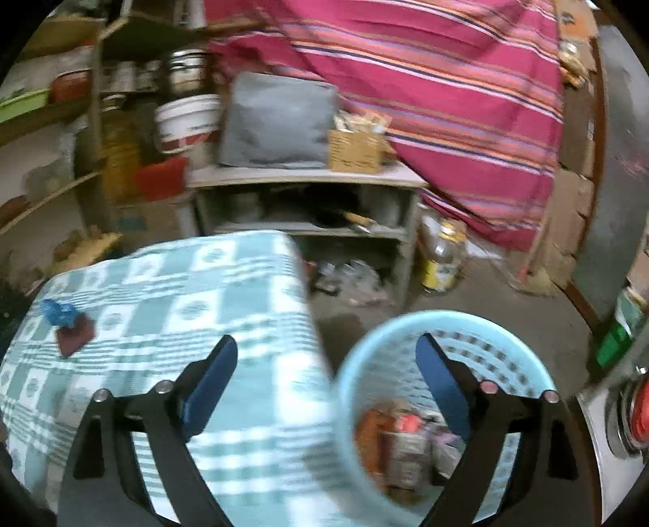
Which has the larger distance to the camera, the surface at (415, 125) or the surface at (469, 420)?
I'd go with the surface at (415, 125).
Say whether the surface at (231, 123) is located less than 0.3 m from the camera that shot this. True or false?
False.
Looking at this photo, what's the depth of the surface at (186, 209) (meters)?
Approximately 0.713 m.
Depth estimate for the surface at (364, 294), please. (Unit: meters)
Roughly 1.014 m from the viewpoint.
Distance of the surface at (186, 209) relative to the surface at (444, 129) (meters)?
Around 1.051 m.
